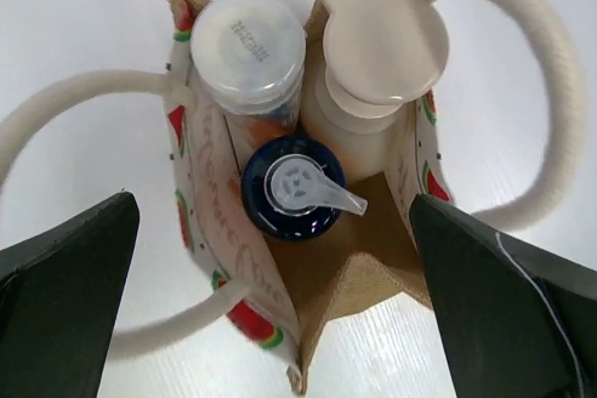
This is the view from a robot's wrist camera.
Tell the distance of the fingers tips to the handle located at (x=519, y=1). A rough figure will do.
9 centimetres
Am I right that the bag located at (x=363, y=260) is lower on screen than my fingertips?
yes
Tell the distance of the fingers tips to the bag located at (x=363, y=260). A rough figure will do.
9 centimetres
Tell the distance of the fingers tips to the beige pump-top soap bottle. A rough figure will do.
8 centimetres
